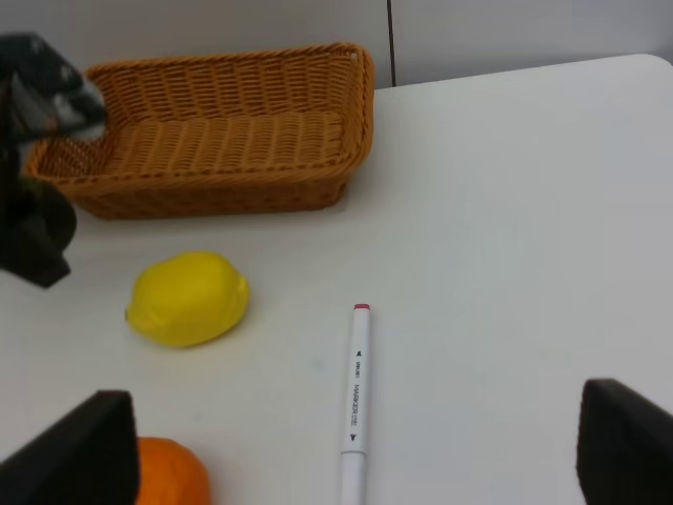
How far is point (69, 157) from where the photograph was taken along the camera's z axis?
0.598m

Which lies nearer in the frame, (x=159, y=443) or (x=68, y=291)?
(x=159, y=443)

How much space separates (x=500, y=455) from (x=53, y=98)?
328mm

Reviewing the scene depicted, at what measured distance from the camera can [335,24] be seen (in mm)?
660

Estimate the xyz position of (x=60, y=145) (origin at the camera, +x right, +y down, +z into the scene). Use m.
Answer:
(-0.253, -0.103, 0.591)

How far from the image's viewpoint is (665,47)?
67.2 centimetres

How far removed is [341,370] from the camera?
0.444 meters

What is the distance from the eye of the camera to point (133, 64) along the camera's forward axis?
64.2 cm

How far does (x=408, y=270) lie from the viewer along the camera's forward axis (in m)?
0.499

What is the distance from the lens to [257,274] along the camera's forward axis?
1.697ft

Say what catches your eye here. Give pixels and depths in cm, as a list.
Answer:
- lemon [190,298]: 43.5 cm
- light basket [211,184]: 50.5 cm
- marker [357,395]: 41.5 cm

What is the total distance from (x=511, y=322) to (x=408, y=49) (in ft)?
1.159

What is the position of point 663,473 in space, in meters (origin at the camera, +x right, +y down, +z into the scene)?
(0.047, 0.031, 0.091)

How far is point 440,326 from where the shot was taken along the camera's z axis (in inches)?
18.04

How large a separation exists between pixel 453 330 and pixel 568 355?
7.7 cm

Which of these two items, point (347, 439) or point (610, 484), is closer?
point (610, 484)

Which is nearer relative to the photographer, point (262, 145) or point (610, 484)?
point (610, 484)

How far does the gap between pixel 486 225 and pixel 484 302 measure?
3.19 inches
